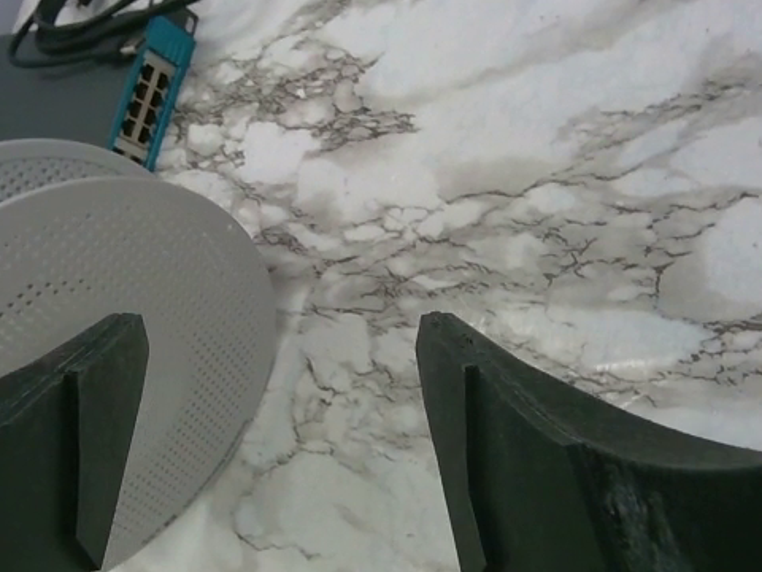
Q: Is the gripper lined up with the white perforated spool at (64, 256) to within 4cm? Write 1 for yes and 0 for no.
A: 0
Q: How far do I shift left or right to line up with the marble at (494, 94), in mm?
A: right by 100
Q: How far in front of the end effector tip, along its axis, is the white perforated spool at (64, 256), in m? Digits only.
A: 0.064
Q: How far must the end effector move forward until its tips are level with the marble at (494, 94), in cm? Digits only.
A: 17.2
